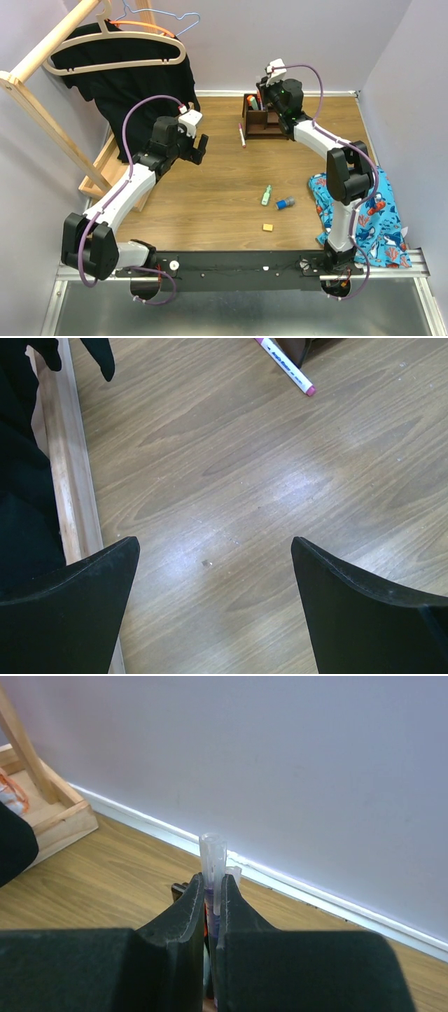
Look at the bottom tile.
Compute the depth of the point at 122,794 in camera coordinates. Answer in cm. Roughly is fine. approx. 49 cm
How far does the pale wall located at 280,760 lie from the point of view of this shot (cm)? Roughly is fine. approx. 31 cm
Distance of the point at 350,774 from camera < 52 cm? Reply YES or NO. YES
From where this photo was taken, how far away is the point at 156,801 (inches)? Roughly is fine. approx. 18 in
